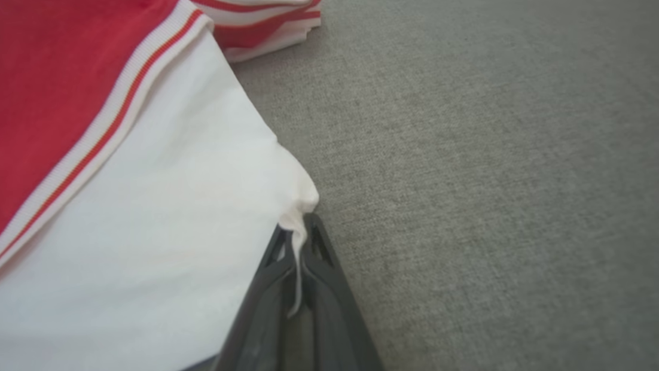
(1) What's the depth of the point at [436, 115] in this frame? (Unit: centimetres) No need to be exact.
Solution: Close to 12 cm.
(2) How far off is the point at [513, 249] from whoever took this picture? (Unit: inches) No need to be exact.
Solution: Maybe 4 in.
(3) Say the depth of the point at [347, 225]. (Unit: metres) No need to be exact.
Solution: The depth is 0.10 m.
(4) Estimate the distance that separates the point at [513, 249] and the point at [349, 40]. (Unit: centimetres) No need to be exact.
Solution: I get 13 cm.
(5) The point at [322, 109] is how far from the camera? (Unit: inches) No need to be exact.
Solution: It's roughly 5 in from the lens.
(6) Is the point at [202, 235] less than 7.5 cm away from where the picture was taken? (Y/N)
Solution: N.
